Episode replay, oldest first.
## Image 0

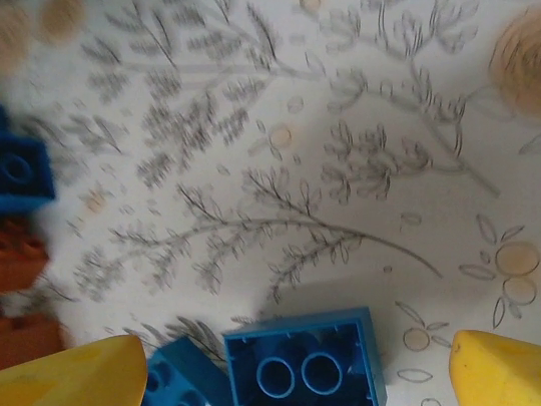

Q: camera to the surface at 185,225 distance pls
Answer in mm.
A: 169 millimeters
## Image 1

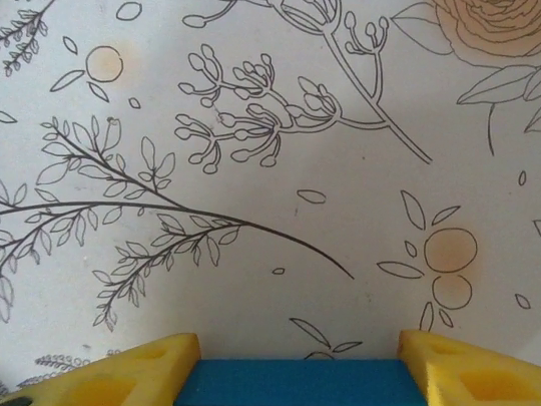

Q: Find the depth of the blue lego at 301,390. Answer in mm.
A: 80 millimeters
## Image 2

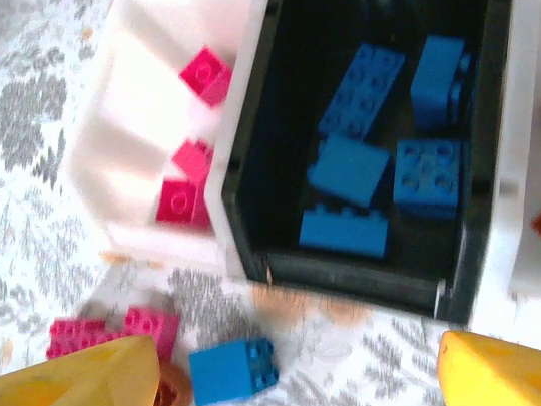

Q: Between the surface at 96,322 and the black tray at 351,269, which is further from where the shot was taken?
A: the surface at 96,322
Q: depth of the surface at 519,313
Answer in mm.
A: 162 millimeters
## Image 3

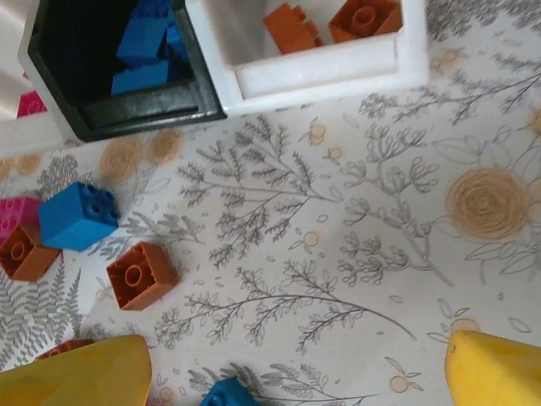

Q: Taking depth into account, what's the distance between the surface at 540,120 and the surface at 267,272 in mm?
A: 172 millimeters
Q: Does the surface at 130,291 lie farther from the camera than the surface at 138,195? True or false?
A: false
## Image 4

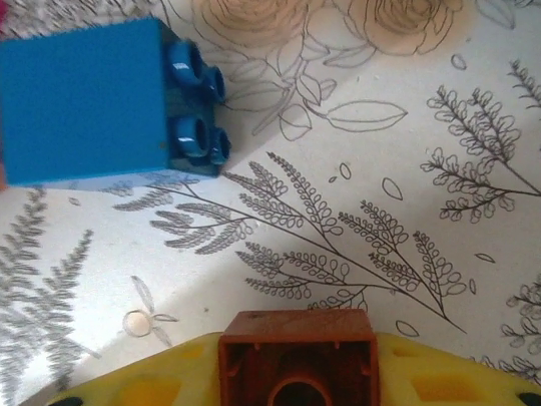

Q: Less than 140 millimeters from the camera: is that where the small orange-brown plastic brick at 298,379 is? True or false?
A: true
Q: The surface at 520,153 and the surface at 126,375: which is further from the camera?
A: the surface at 520,153
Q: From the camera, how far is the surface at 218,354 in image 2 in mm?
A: 228 millimeters
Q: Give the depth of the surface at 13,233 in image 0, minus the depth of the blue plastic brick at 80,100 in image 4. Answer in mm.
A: 106 millimeters
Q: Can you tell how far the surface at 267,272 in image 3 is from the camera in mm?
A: 237 millimeters
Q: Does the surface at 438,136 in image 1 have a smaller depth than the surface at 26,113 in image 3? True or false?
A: true
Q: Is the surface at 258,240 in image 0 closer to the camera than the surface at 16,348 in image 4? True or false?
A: false
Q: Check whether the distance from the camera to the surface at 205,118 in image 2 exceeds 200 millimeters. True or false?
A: true
